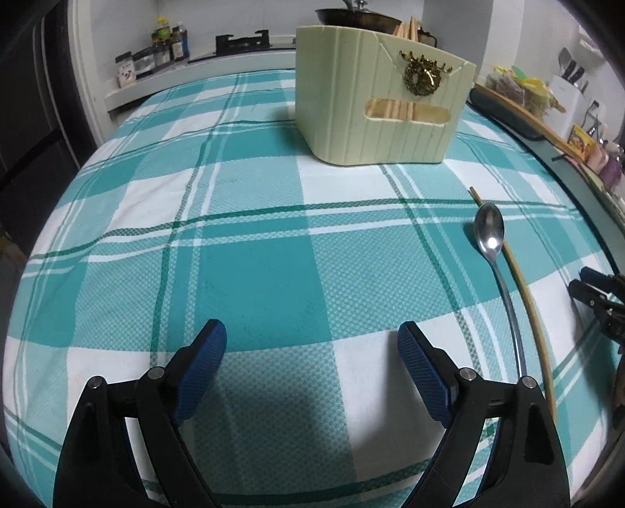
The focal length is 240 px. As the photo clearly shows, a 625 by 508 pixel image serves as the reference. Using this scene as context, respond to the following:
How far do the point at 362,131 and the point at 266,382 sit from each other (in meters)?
0.191

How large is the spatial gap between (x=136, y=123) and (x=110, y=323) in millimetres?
406

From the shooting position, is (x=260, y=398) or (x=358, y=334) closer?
(x=260, y=398)

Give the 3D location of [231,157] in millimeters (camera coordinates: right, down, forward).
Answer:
(-76, -98, 209)

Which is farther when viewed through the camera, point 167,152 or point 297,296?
point 167,152

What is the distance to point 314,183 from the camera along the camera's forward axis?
18.7 cm

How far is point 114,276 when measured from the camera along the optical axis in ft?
0.418

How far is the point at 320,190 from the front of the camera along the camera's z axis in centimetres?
18.2

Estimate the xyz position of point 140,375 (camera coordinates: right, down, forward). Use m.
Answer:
(-0.091, 0.063, 0.094)

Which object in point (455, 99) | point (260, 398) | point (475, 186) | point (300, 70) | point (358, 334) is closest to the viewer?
point (260, 398)

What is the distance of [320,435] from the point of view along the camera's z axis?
8.7 centimetres

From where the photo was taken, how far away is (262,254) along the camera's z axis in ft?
0.474

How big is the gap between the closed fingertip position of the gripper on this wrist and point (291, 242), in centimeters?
5.0

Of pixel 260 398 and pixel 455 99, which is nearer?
pixel 260 398

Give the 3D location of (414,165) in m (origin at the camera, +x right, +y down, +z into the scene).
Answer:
(0.106, -0.096, 0.217)

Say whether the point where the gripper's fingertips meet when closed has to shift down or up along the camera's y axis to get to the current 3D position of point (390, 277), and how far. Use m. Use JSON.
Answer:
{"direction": "up", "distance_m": 0.024}

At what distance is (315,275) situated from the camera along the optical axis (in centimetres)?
13.7

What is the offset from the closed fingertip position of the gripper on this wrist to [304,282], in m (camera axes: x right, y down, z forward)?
(-0.003, -0.022, 0.004)

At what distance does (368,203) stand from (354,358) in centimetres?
11.4

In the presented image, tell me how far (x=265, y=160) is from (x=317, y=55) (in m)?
0.107

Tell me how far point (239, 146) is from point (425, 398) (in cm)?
25.4

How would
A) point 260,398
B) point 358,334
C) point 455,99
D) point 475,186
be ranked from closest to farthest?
point 260,398
point 358,334
point 455,99
point 475,186

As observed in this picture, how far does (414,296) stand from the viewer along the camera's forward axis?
131 mm

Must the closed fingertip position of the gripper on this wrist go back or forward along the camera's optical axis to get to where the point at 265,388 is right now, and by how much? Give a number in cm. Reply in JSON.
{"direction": "back", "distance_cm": 3.1}

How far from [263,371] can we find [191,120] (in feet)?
1.139

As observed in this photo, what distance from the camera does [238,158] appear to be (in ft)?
0.686

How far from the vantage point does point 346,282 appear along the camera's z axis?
135 mm
